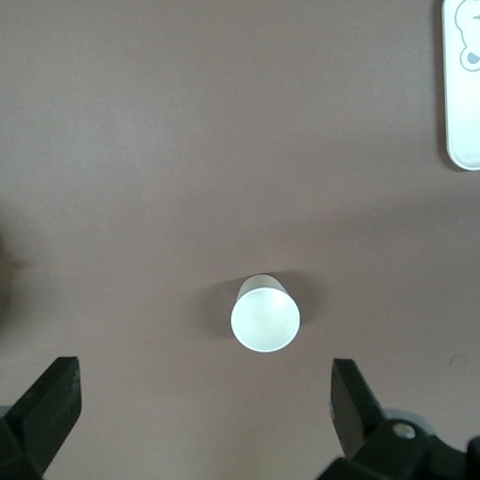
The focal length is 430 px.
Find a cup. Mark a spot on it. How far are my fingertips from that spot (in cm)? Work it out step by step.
Where the fingertips would meet: pixel (205, 381), depth ≈ 16.4 cm
Cup: pixel (265, 315), depth ≈ 47.0 cm
Forward = object depth − fingertip depth = 47.0 − 16.4 = 30.6 cm
Right of the fingertips ≈ 4.7 cm
Down from the fingertips ≈ 4.2 cm
Total distance = √(forward² + right² + down²) = √(30.6² + 4.7² + 4.2²) = 31.2 cm
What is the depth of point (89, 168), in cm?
53.2
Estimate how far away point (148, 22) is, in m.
0.500
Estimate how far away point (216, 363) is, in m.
0.577
